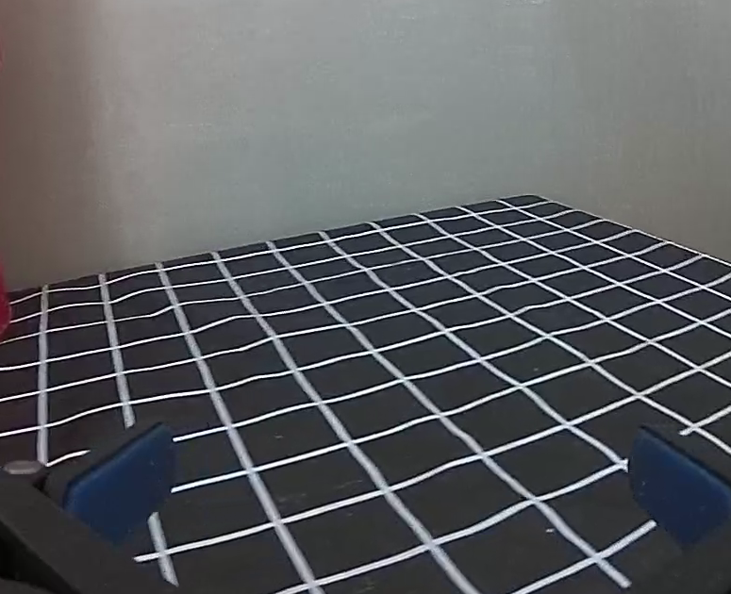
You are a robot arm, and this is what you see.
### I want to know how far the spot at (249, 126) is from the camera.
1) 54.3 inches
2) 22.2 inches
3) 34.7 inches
2

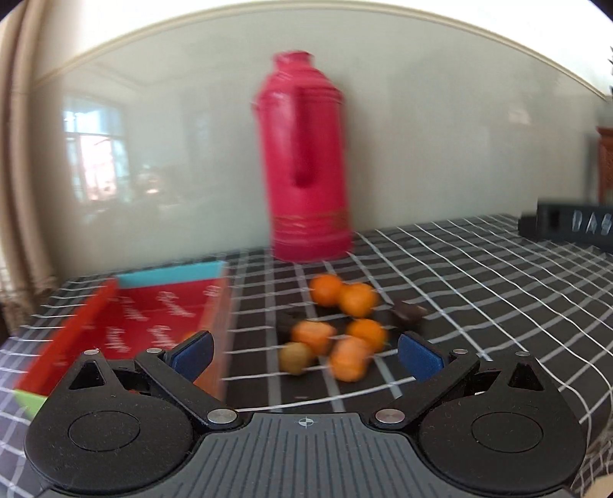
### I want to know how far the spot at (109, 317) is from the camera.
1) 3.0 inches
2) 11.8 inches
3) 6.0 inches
2

